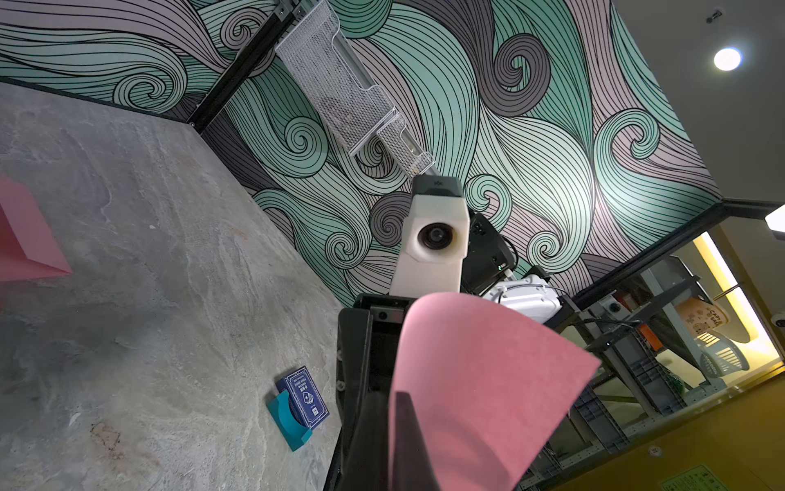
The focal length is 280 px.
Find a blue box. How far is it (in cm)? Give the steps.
Pixel: (306, 404)
Edge pixels: (290, 408), (318, 391)
Span in pixels = √((318 − 290)² + (408 − 391)²) = 33 px
True span ≈ 5.6 cm
Distance = focal length × true span ÷ span in pixels = 280 × 5.6 ÷ 33 = 47.5 cm
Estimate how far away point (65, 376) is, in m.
0.266
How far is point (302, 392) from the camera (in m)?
0.460
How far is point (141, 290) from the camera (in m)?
0.372
